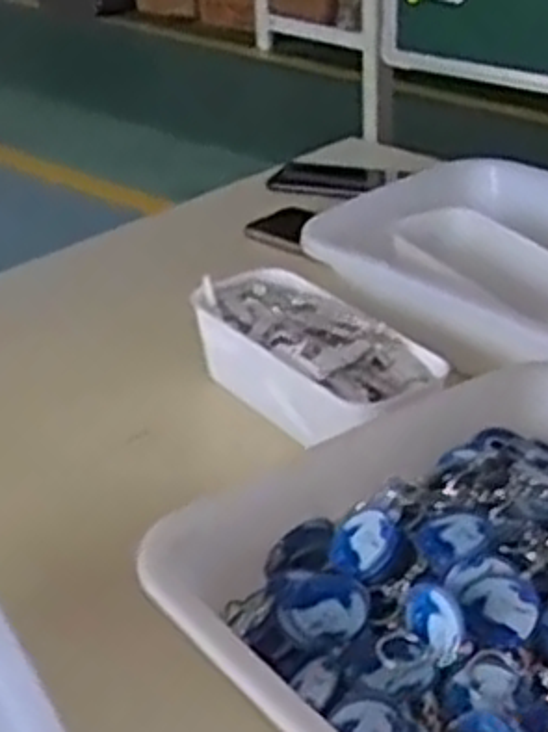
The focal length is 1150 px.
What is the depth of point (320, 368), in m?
0.799
